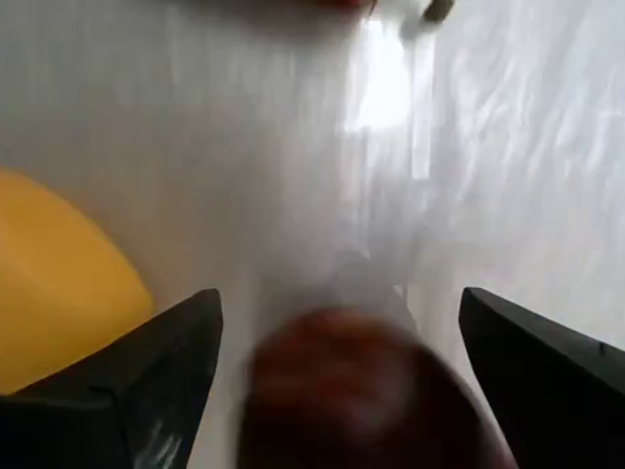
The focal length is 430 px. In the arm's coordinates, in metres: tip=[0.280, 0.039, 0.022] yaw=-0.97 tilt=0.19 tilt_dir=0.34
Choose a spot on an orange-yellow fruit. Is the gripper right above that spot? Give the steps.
Orange-yellow fruit: pixel (14, 292)
Where the gripper would land: (329, 278)
Gap right in the picture: about -0.076 m
Gap up in the picture: about 0.008 m (measured in the arm's xy plane; from this camera angle, the point appears below the landing spot)
Picture right, in the arm's axes = (cos(yaw), sin(yaw)) = (cos(-0.97), sin(-0.97)) = (0.565, -0.825)
Picture up, in the arm's axes = (-sin(yaw), cos(yaw)) = (0.825, 0.565)
Move = gap right * picture right + gap up * picture up = -0.076 * (0.565, -0.825) + 0.008 * (0.825, 0.565) = (-0.036, 0.067) m
Goal = tip + move = (0.280, 0.039) + (-0.036, 0.067) = (0.244, 0.106) m
Distance to move = sqrt((-0.036)^2 + 0.067^2) = 0.076 m
Lined up (within 0.02 m)? 0.076 >= 0.02, so no
